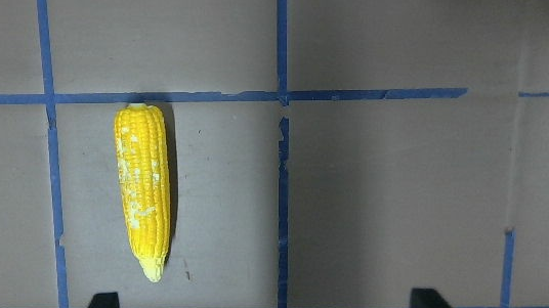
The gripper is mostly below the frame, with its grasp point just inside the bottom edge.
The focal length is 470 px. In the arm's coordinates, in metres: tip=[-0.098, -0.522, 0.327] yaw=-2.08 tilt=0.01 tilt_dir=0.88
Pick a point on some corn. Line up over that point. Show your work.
Corn: at (140, 137)
Spot straight below the gripper: (242, 151)
Gap right in the image: about -0.095 m
Gap up in the image: about 0.024 m
Image right, in the arm's axes = (cos(yaw), sin(yaw)) = (cos(-2.08), sin(-2.08)) = (-0.487, -0.873)
Image up, in the arm's axes = (-sin(yaw), cos(yaw)) = (0.873, -0.487)
Move = gap right * image right + gap up * image up = -0.095 * (-0.487, -0.873) + 0.024 * (0.873, -0.487) = (0.067, 0.071) m
Goal = tip + move = (-0.098, -0.522) + (0.067, 0.071) = (-0.031, -0.451) m
Length of the move = sqrt(0.067^2 + 0.071^2) = 0.098 m
Already lined up (within 0.02 m)? 0.098 >= 0.02, so no
